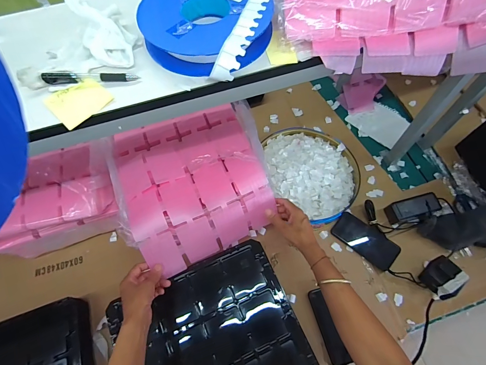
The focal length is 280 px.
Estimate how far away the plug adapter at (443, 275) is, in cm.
68.2
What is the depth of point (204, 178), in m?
0.626
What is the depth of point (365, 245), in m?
0.733
